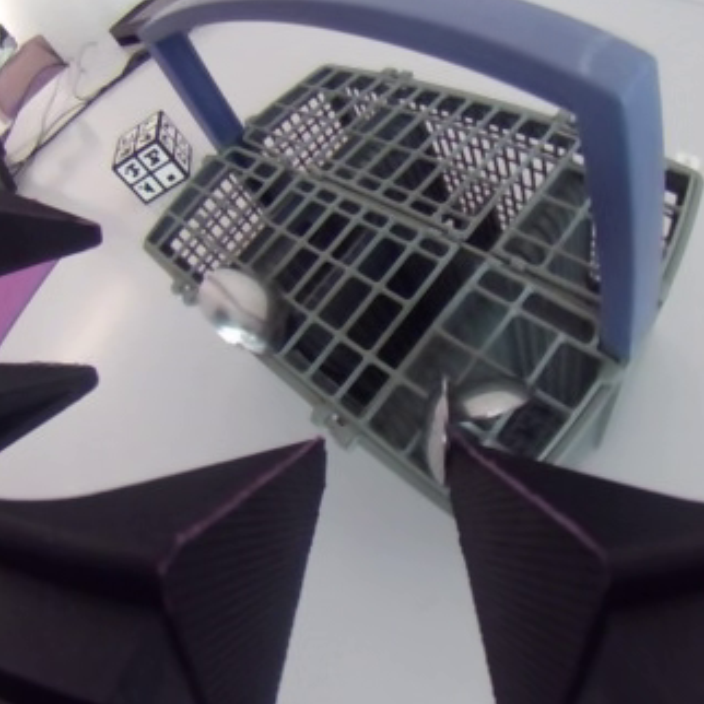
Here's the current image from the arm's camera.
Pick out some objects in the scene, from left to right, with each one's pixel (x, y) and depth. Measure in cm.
1. black and white cube: [151, 158], 43.0 cm
2. metal spoon: [237, 304], 16.2 cm
3. gray cutlery basket: [409, 235], 18.1 cm

